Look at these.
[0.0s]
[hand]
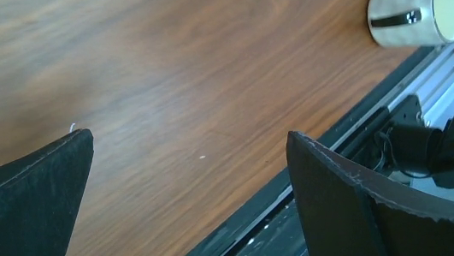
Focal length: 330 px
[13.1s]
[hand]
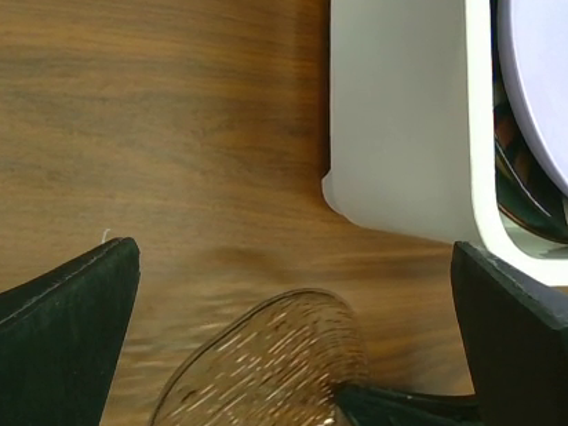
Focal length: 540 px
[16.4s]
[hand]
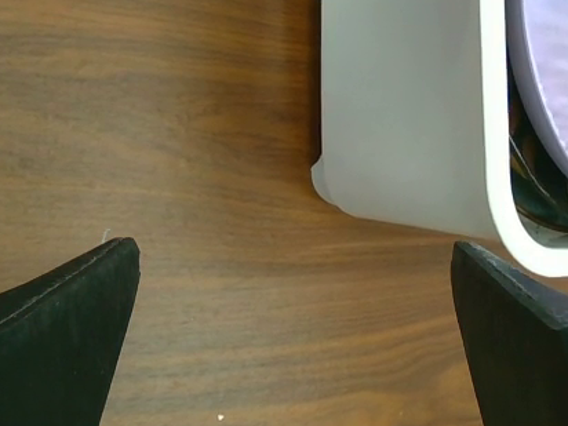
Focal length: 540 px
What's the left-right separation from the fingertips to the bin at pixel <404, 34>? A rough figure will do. Estimate: 2 inches right.
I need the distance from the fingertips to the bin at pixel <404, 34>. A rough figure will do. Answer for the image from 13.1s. I estimate 6 inches.
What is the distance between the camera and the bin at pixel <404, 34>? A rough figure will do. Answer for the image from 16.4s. That's 10 inches.
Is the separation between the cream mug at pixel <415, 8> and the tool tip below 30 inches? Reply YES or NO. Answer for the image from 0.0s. YES.
